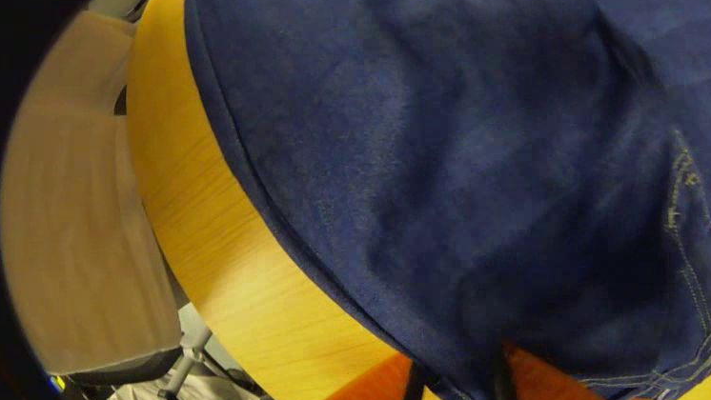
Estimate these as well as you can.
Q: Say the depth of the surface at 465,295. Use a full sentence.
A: The distance between the lens and the surface at 465,295 is 0.104 m.
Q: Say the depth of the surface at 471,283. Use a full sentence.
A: The distance between the lens and the surface at 471,283 is 0.103 m.
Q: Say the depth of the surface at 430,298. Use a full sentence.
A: The distance between the lens and the surface at 430,298 is 0.107 m.
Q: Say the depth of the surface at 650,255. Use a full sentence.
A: The distance between the lens and the surface at 650,255 is 0.079 m.
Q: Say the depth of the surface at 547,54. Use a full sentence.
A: The distance between the lens and the surface at 547,54 is 0.086 m.
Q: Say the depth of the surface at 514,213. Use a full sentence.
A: The distance between the lens and the surface at 514,213 is 0.096 m.
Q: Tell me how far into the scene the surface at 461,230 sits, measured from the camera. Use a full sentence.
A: The image puts the surface at 461,230 at a depth of 0.101 m.
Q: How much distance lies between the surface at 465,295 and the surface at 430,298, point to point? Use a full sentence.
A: The distance separating the surface at 465,295 and the surface at 430,298 is roughly 0.013 m.
